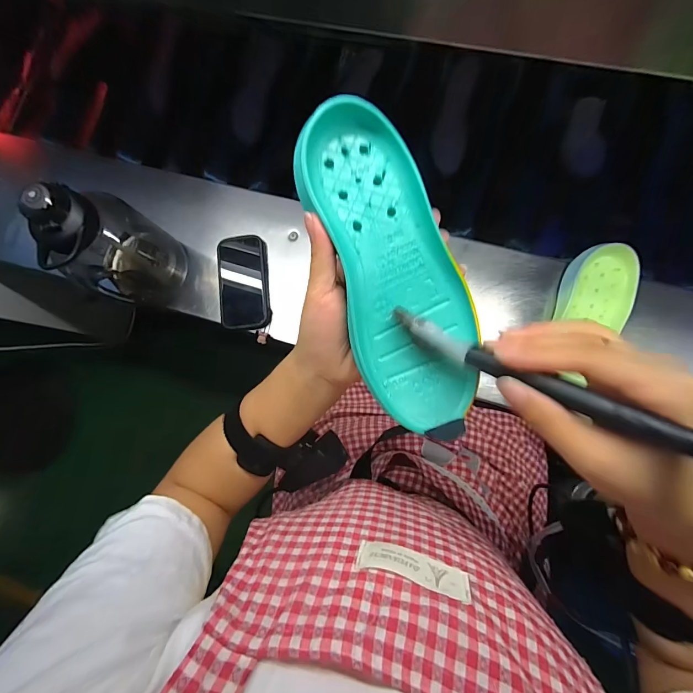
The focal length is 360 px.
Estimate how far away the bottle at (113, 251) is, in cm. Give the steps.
Opposite edges: (18, 208), (186, 276)
Actual size ~ 26.0 cm
Apparent size = sqrt((186 - 18)**2 + (276 - 208)**2) = 181 px
Distance = focal length * actual size / apparent size = 360 * 26.0 / 181 = 51.7 cm
